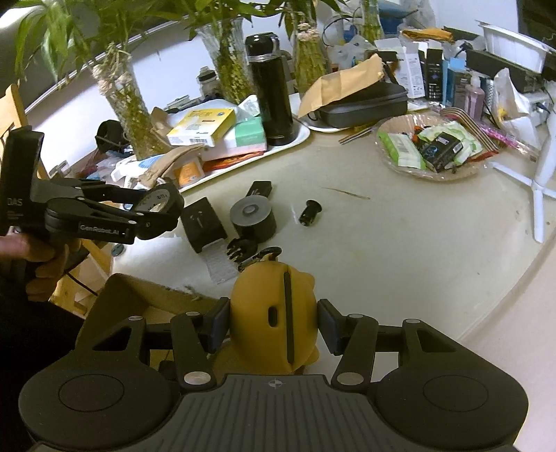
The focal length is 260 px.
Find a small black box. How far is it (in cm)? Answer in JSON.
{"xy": [202, 224], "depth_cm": 35.7}
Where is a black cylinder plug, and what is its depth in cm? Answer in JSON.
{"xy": [309, 213], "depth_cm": 35.3}
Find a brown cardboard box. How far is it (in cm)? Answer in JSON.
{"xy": [139, 299], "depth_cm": 29.5}
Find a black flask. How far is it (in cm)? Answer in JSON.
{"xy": [273, 94], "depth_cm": 44.1}
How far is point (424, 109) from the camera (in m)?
0.53
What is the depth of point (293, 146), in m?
0.51
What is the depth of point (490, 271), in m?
0.25
